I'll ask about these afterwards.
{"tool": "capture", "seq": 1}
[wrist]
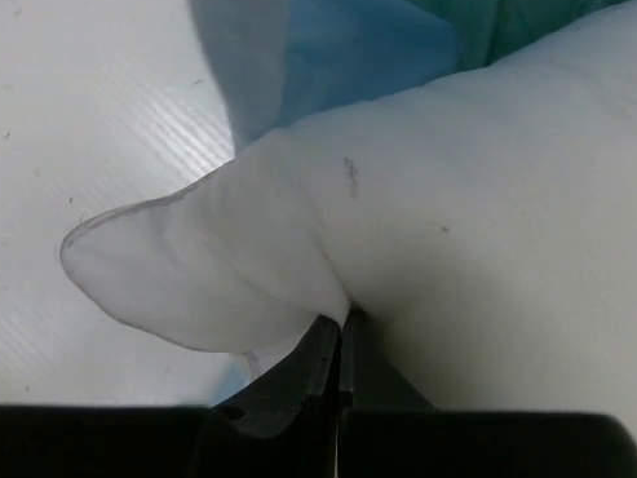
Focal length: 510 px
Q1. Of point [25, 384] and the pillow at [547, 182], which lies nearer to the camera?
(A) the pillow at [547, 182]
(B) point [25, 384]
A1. (A)

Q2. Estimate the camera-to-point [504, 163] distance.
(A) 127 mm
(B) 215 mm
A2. (A)

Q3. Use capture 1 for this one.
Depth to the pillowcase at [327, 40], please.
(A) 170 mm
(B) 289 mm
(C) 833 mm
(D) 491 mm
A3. (B)

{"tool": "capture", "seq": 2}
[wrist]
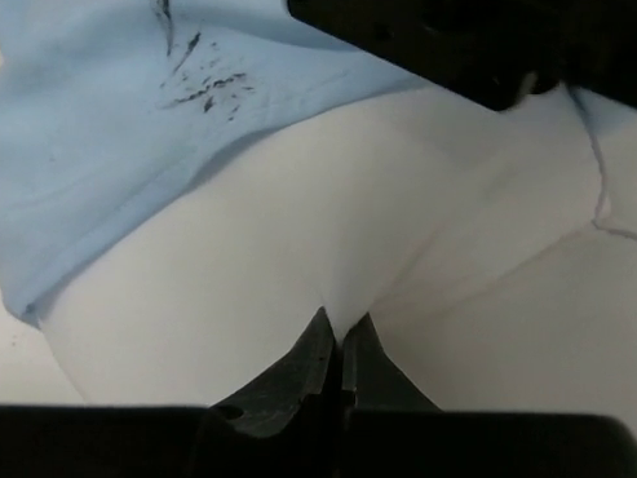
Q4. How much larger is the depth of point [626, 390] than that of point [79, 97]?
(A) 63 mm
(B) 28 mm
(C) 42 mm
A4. (A)

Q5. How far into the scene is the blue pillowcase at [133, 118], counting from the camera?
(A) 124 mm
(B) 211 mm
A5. (B)

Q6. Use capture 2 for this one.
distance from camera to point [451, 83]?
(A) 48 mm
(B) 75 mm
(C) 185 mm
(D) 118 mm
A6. (B)

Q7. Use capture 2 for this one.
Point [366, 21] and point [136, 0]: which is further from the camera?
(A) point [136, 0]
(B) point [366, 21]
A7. (A)

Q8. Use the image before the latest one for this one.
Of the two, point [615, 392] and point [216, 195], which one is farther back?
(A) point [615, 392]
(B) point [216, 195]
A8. (B)

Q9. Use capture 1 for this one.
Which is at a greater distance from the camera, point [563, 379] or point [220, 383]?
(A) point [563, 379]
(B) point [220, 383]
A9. (B)

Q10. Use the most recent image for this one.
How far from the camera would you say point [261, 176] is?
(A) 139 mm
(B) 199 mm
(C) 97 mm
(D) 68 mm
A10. (B)

